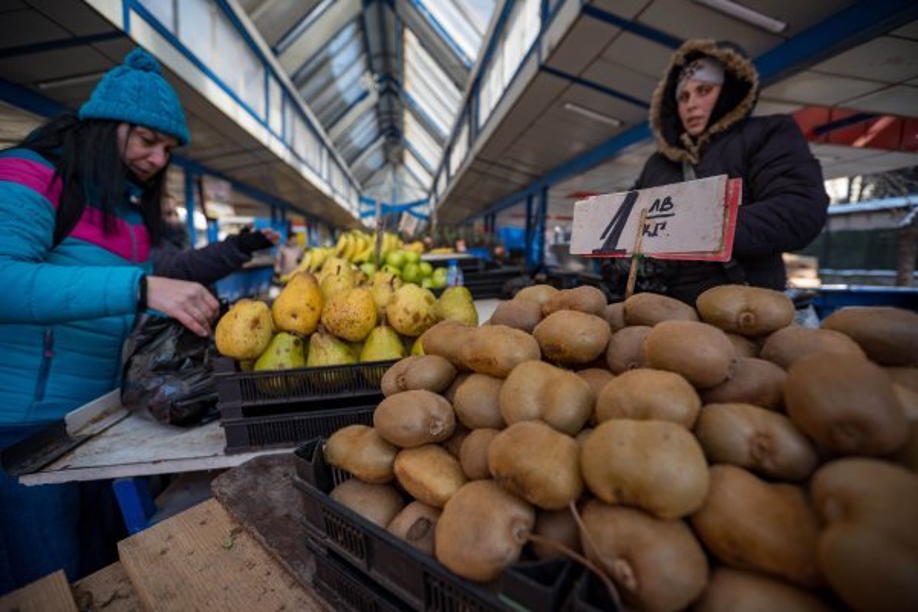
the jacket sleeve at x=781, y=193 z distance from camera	107 cm
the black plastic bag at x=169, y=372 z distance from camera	103 cm
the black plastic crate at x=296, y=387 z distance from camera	93 cm
